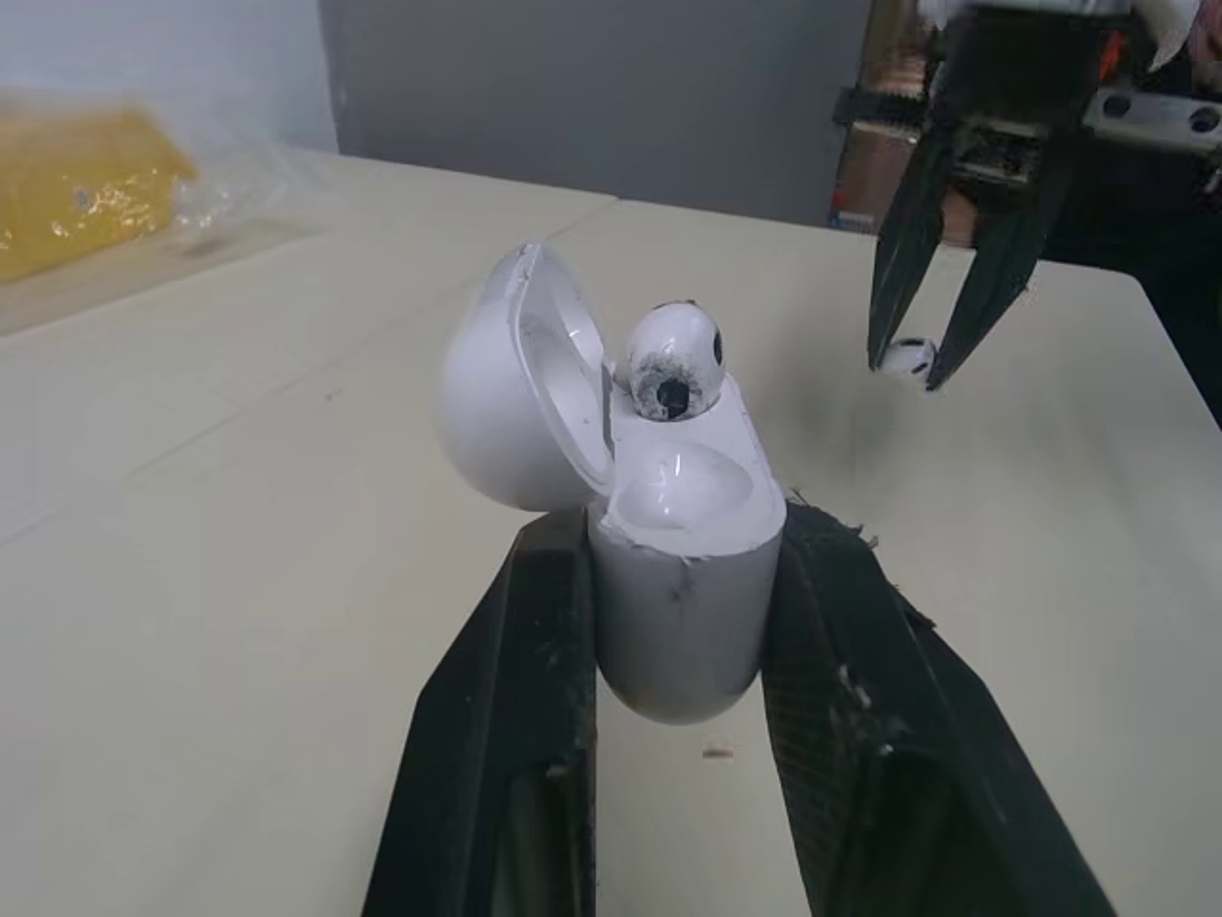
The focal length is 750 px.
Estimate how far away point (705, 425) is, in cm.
8.6
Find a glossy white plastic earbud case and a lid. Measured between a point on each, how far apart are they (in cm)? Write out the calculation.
Glossy white plastic earbud case: at (680, 497), depth ≈ 7.6 cm
Lid: at (524, 425), depth ≈ 7.6 cm
Offset across the image ≈ 1.7 cm
Depth offset = 7.6 - 7.6 = 0.0 cm
Straight-line distance = sqrt(offset across the image^2 + depth offset^2) = sqrt(1.7^2 + 0.0^2) = 1.7 cm
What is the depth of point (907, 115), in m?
0.231
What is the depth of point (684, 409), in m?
0.086
